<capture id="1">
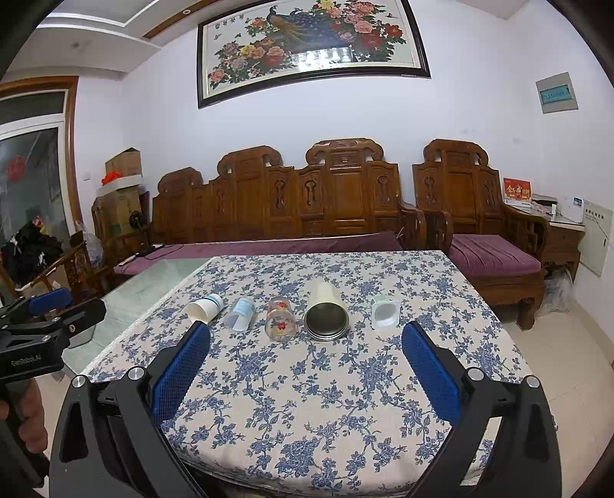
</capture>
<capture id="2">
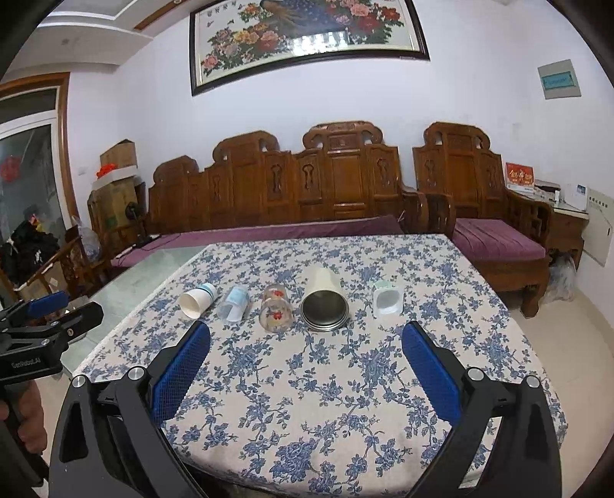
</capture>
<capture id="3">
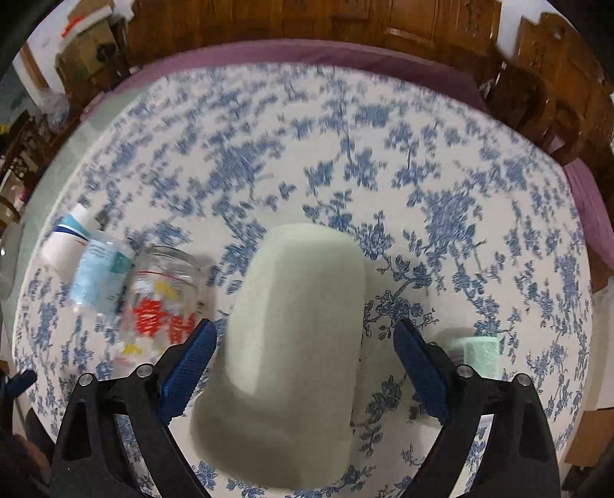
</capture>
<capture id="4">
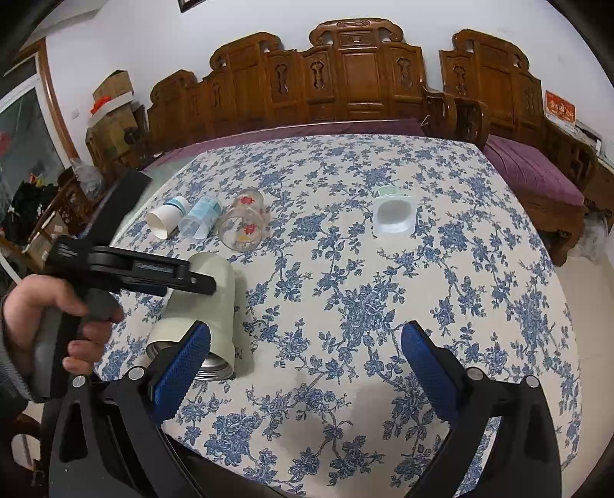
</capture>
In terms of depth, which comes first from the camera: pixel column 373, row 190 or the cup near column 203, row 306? the cup near column 203, row 306
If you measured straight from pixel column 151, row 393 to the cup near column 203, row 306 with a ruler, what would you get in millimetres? 155 mm
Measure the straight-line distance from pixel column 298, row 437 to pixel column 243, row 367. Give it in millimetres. 97 mm
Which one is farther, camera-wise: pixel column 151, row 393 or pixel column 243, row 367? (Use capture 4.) pixel column 243, row 367
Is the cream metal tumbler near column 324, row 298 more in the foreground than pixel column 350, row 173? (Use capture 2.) yes
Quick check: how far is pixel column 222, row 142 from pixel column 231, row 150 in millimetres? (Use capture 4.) 695 mm
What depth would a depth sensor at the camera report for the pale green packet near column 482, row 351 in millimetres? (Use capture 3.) 113 mm
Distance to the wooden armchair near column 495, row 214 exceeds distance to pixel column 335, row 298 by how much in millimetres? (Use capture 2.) 769 mm
